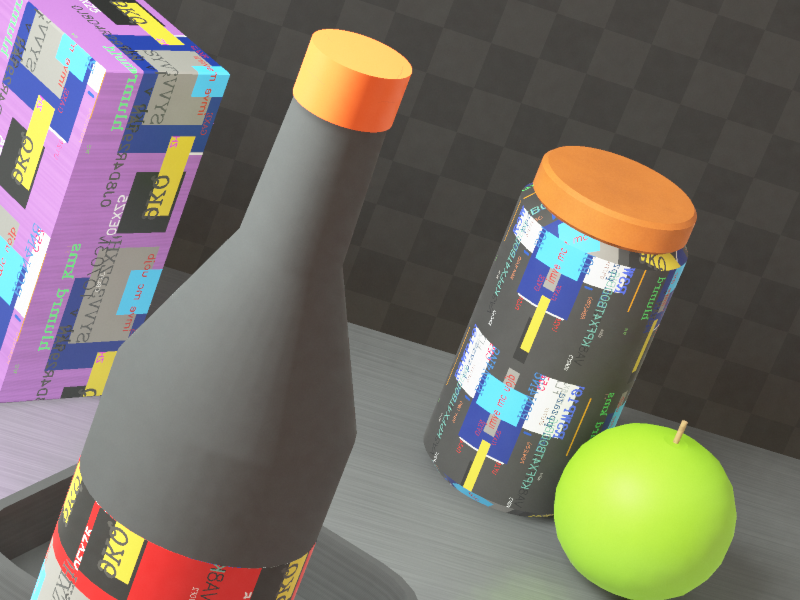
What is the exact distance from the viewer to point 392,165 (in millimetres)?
1411

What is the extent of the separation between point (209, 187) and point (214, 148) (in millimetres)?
21

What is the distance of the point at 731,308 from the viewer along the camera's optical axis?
1449mm

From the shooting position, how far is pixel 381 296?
1442 mm

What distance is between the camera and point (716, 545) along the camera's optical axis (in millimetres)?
1205

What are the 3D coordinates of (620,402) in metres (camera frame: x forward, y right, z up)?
(1.253, 0.096, -0.044)

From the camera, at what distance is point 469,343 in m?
1.25

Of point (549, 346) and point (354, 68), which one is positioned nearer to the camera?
point (354, 68)

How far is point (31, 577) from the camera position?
1.02 metres

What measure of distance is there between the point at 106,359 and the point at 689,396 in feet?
1.21

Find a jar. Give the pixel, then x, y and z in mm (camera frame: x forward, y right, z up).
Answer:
(559, 326), at (1218, 67, -11)

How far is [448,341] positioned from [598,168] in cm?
23.7

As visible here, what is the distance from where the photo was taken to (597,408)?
1241mm

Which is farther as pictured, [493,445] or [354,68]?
[493,445]

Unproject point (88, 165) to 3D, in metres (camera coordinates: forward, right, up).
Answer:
(1.152, -0.124, 0.054)

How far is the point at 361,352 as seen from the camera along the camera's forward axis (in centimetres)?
135.4

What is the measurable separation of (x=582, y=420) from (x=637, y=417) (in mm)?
158

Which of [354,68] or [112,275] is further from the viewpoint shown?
[112,275]
